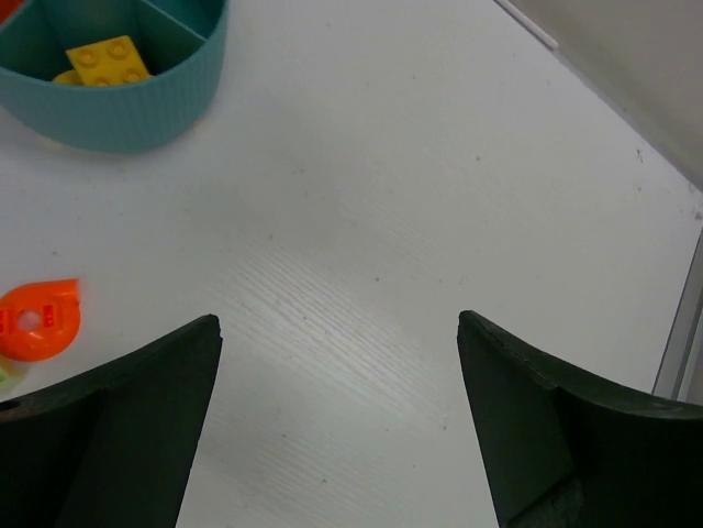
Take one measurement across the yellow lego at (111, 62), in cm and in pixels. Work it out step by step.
True span: about 3.2 cm
Edge pixels: (77, 71), (139, 56)
Apparent span = sqrt((139 - 77)^2 + (71 - 56)^2) = 64 px
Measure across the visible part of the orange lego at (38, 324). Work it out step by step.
True span: about 4.6 cm
Edge pixels: (36, 282), (41, 358)
Apparent span = sqrt((41 - 36)^2 + (358 - 282)^2) = 76 px
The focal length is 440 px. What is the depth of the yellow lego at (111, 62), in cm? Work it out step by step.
Depth = focal length * true span / apparent span = 440 * 3.2 / 64 = 22.0 cm
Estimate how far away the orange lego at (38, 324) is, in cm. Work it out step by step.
Depth = focal length * true span / apparent span = 440 * 4.6 / 76 = 26.6 cm
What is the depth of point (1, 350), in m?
0.245
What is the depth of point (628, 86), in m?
0.478
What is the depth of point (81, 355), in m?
0.264
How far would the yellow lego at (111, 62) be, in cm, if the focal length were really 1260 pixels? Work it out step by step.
Depth = focal length * true span / apparent span = 1260 * 3.2 / 64 = 63.0 cm
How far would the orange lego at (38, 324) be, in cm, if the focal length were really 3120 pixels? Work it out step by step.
Depth = focal length * true span / apparent span = 3120 * 4.6 / 76 = 188.8 cm
